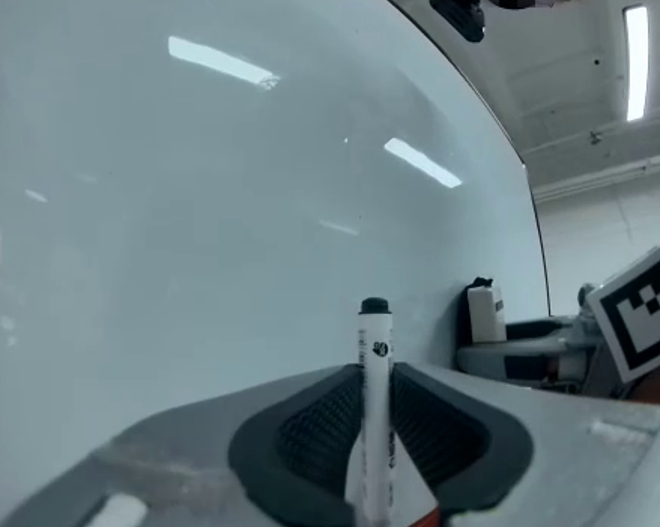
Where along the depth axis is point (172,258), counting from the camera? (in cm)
Approx. 10.0 cm.

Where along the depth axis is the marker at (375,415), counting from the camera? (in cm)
Approx. 10.0 cm.

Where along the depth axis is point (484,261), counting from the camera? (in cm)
Approx. 27.2 cm.

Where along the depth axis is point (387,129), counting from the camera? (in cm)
Approx. 19.7 cm.

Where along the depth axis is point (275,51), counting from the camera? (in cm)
Approx. 14.0 cm.

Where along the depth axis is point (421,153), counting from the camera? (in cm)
Approx. 22.3 cm.

